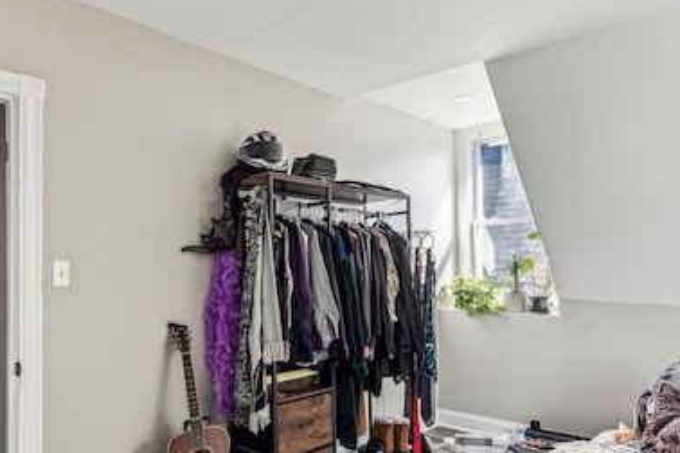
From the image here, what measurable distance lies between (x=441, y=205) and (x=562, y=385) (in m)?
1.75

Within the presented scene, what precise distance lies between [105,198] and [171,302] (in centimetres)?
60

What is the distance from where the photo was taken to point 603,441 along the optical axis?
2743 millimetres

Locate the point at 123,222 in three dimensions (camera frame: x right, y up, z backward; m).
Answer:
(-1.02, 0.01, -2.62)

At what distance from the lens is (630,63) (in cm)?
287

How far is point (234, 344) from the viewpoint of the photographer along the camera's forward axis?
111 inches

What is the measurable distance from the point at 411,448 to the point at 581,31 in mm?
2674

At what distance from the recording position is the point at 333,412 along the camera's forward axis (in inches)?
117

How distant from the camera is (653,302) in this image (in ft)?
11.7

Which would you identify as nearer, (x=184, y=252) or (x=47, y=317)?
(x=47, y=317)

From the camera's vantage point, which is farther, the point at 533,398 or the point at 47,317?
the point at 533,398

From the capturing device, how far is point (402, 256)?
11.5 ft

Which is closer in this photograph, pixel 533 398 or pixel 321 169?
pixel 321 169

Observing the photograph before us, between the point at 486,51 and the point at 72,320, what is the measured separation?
251cm

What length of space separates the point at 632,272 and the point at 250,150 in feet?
8.25

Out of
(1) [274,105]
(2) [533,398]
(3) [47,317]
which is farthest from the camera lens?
(2) [533,398]

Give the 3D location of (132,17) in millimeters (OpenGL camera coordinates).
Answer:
(-977, 972, -2700)

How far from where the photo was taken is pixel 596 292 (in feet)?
12.4

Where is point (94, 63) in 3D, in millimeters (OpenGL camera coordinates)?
(-1111, 725, -2579)

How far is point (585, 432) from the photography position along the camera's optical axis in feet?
12.5

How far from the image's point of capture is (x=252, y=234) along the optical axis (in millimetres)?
2824

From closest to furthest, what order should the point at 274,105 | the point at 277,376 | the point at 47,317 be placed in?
the point at 47,317, the point at 277,376, the point at 274,105

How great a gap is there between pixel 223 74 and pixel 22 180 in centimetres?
127
